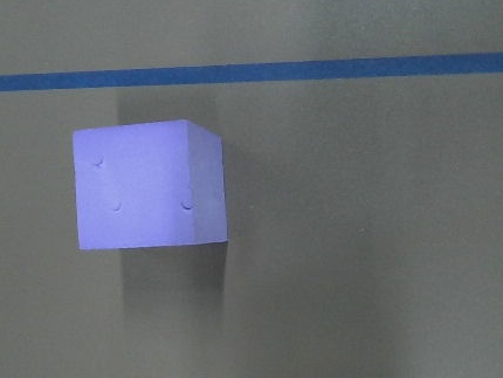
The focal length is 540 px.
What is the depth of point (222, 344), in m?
0.322
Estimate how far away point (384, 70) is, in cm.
29.3
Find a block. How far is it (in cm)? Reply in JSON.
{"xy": [149, 179], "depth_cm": 26.4}
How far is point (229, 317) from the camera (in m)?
0.320
